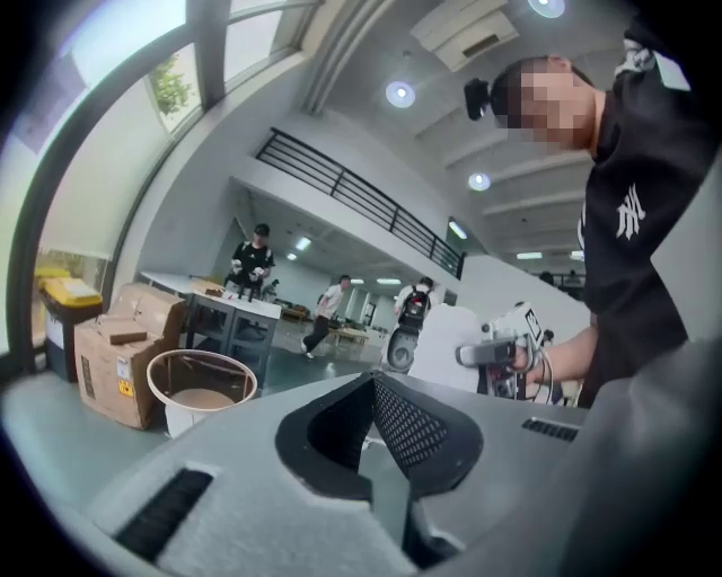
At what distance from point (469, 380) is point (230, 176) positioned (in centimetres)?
349.7

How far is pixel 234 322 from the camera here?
51.16 inches

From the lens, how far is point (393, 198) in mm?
3906

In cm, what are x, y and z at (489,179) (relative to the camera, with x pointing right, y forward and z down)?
(320.5, 345.4, -289.5)

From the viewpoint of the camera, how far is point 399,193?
3983 millimetres

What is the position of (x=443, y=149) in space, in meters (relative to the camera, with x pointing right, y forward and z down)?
(2.348, 4.078, -4.297)

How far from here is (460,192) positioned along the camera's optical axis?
5.21m

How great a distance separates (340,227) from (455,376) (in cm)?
318.9

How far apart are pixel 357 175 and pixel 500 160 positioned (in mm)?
4387

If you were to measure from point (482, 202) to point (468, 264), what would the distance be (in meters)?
2.71

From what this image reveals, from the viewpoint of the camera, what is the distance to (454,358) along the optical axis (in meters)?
0.19

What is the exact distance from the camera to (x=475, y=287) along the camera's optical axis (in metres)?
4.66

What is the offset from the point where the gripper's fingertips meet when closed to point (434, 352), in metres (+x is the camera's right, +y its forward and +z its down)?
(0.075, 0.084, 0.023)

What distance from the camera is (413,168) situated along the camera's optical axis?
4.11 metres

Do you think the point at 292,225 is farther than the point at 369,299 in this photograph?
No

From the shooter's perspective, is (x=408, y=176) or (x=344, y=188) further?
(x=408, y=176)

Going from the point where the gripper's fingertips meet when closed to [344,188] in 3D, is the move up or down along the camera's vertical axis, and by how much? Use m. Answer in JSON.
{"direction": "up", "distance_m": 2.156}

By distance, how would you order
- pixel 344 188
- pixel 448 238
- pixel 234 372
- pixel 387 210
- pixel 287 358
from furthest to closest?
1. pixel 448 238
2. pixel 387 210
3. pixel 344 188
4. pixel 287 358
5. pixel 234 372

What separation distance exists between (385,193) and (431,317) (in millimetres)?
4273

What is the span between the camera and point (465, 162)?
420.7 centimetres

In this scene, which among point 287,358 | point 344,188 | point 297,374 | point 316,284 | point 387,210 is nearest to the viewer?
point 297,374

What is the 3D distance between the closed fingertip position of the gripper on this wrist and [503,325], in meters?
0.26

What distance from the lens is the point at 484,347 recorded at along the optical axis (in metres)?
0.18

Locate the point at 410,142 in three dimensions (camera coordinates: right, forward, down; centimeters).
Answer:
(123.8, 392.9, -423.7)

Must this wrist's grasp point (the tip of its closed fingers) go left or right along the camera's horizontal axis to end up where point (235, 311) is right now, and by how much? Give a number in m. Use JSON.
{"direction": "left", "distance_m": 1.186}

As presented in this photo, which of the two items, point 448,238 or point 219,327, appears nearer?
point 219,327

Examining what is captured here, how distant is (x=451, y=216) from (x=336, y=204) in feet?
13.64
